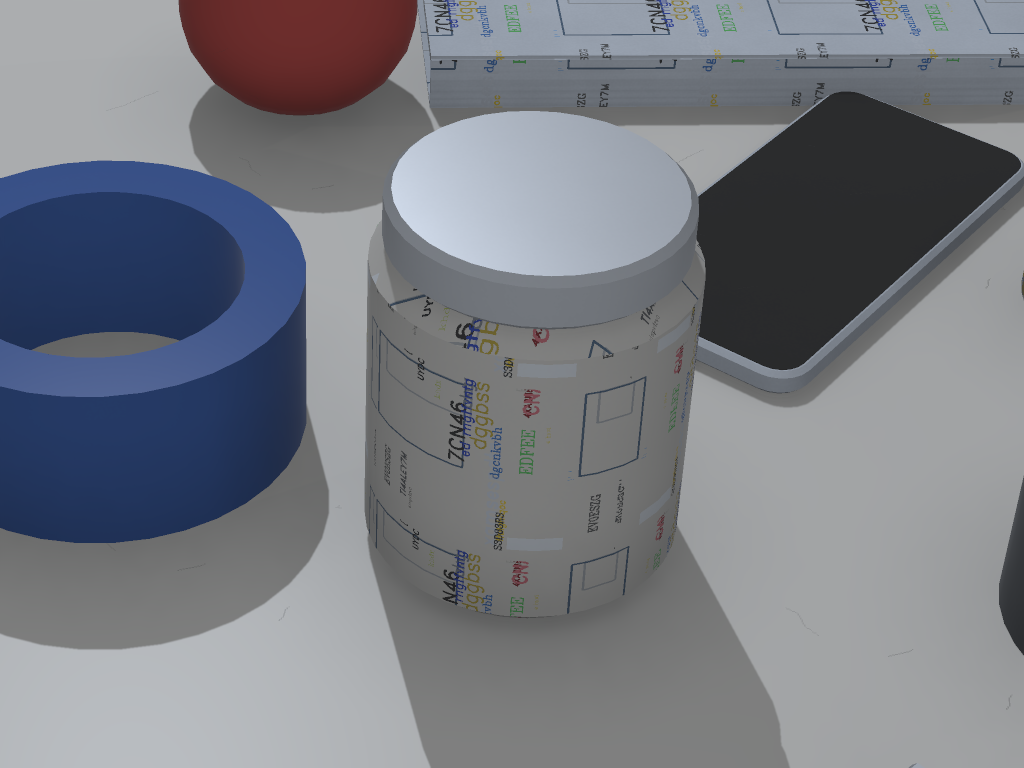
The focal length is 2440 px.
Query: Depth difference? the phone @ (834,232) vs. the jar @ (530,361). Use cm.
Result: 18.8 centimeters
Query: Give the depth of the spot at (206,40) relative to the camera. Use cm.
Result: 77.0 centimeters
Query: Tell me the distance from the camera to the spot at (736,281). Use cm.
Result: 72.5 centimeters
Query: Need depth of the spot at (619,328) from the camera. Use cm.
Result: 56.5 centimeters
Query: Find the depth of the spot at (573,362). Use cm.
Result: 56.1 centimeters
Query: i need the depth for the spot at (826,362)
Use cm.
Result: 70.3 centimeters
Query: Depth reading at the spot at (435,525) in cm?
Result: 59.9 centimeters
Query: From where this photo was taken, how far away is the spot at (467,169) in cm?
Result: 58.6 centimeters
